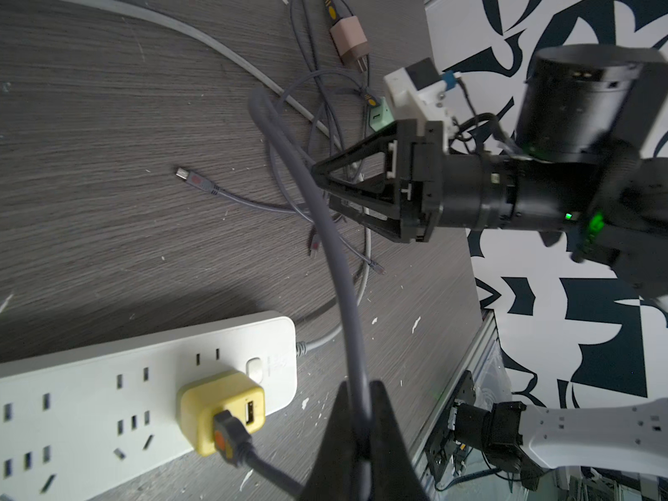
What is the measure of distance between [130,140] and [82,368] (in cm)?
14.3

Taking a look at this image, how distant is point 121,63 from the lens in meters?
0.210

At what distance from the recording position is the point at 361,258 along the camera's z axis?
380 mm

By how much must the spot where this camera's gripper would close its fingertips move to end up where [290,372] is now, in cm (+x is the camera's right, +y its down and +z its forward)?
(-4.6, 5.6, 16.6)

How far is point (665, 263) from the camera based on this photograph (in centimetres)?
15.9

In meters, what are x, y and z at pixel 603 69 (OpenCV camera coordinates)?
(0.148, -0.093, 0.138)

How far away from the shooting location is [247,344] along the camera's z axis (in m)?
0.237

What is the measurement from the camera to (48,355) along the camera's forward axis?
0.595 ft

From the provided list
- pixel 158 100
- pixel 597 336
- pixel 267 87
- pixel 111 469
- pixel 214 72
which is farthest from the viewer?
pixel 597 336

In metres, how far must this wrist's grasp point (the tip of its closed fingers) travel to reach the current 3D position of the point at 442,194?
0.151

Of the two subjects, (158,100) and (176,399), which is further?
(158,100)

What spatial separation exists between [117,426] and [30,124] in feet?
0.578

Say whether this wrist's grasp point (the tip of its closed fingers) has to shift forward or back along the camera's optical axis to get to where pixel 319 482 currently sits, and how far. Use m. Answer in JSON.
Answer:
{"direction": "back", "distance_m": 0.038}

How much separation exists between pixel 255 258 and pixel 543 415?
46.5 cm

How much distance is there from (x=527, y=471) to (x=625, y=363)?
15.03 inches

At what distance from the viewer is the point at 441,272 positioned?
1.794 ft

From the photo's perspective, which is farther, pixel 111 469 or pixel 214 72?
pixel 214 72

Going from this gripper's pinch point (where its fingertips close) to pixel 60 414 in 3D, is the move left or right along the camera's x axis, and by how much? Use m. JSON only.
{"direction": "left", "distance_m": 0.155}

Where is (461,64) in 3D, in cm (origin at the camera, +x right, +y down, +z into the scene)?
(28.8, -39.4, 59.8)

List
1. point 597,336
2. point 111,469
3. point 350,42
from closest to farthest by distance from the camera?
1. point 111,469
2. point 350,42
3. point 597,336

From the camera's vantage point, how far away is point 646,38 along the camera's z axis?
40.5cm

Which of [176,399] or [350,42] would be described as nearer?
[176,399]

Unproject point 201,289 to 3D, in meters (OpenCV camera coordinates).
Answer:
(-0.108, 0.029, 0.242)

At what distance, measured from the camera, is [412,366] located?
1.508 feet

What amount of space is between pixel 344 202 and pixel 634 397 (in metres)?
0.810

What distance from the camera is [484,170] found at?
0.635 feet

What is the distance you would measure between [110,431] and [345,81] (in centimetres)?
40.0
